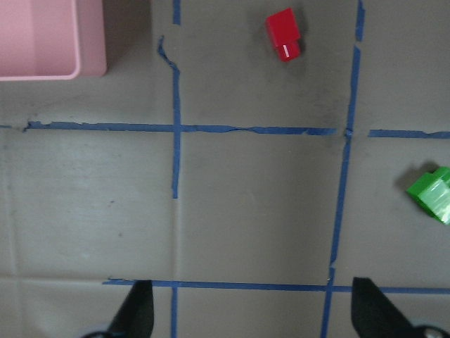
Q1. I want to know the distance between the gripper fingertips and the green block.
Options: 383 millimetres | 819 millimetres | 84 millimetres | 179 millimetres
A1. 383 millimetres

